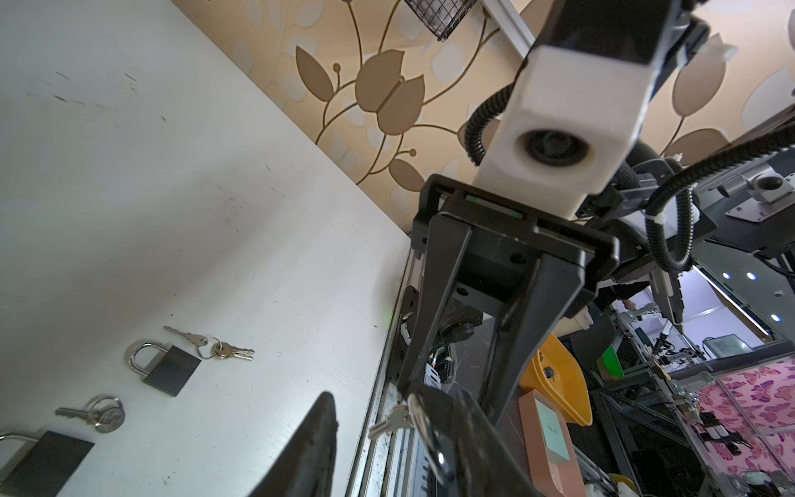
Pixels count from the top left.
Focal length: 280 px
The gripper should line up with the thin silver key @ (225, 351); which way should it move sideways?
Left
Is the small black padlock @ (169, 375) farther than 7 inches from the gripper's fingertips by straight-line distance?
Yes
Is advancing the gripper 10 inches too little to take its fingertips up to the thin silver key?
No
